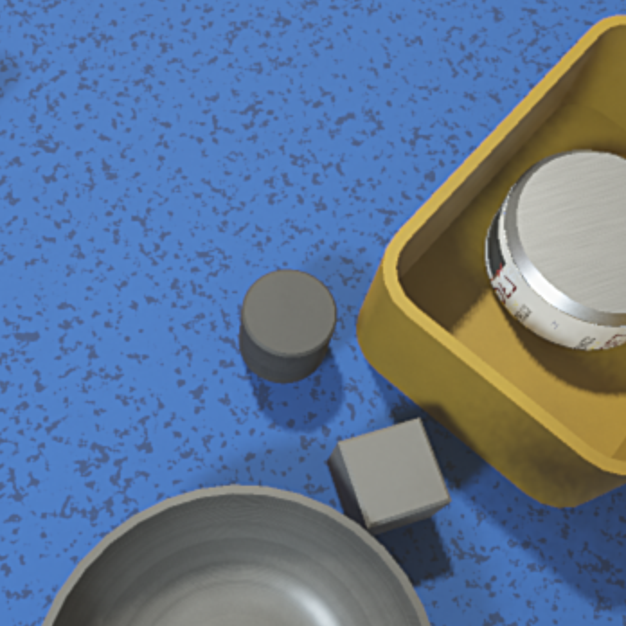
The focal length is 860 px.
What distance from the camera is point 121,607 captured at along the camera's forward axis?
0.30m

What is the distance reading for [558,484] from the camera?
1.081ft

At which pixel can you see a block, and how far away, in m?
[387,477], 0.315 m

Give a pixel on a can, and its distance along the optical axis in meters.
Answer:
(589, 250), 0.360 meters

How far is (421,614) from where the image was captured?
291mm

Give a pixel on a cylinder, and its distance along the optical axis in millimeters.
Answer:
(286, 326), 335 millimeters

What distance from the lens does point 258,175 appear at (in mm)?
400

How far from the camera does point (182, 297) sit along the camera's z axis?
371 mm

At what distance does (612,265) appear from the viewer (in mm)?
359

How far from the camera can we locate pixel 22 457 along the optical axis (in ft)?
1.10

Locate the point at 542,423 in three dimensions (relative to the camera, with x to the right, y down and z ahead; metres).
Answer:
(0.081, 0.039, 0.304)

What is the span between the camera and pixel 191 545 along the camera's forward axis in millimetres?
312

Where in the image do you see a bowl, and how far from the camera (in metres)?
[211,625], 0.314 metres

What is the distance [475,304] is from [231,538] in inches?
5.95

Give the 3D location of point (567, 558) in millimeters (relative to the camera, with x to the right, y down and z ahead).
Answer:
(103, 100, 345)
